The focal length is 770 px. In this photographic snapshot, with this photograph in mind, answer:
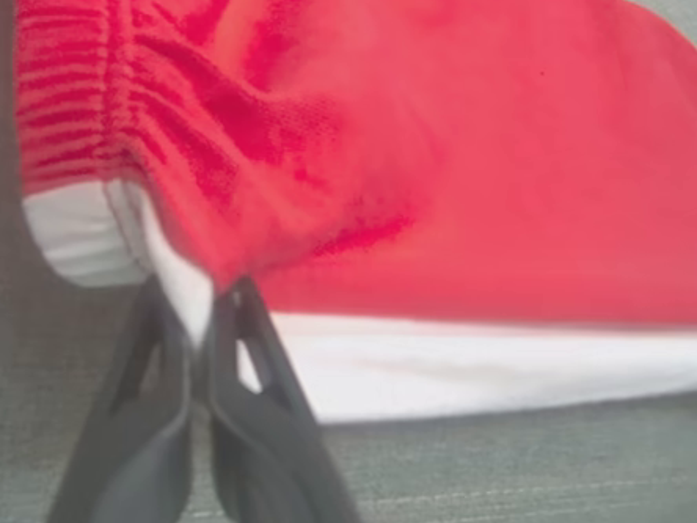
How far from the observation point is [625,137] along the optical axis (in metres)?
0.272

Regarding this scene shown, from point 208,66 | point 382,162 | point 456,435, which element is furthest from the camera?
point 456,435

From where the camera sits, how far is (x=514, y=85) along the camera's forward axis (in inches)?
9.48

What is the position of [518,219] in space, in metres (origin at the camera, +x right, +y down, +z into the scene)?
(0.045, -0.011, 0.218)

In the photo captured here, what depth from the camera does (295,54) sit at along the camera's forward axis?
6.65 inches

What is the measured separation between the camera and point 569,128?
0.252 m

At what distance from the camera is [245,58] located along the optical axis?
16.6 centimetres

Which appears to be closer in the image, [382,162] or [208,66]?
[208,66]

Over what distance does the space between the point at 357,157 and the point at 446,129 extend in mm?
56

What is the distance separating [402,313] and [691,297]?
0.106 metres

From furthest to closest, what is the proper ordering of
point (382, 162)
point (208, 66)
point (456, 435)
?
point (456, 435)
point (382, 162)
point (208, 66)

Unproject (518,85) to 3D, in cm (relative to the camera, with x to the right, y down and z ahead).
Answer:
(5.0, -5.3, 24.3)

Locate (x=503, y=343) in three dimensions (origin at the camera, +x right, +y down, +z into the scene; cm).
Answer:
(3.5, 1.9, 19.0)

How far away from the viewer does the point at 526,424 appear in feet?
0.745

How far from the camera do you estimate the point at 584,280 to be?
219mm

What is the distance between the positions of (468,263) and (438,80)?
0.055m

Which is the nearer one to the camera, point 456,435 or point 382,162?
point 382,162

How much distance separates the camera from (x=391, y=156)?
175mm

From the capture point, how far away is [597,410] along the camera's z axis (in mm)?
251

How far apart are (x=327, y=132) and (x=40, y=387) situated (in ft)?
0.248

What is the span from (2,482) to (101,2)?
0.286 ft
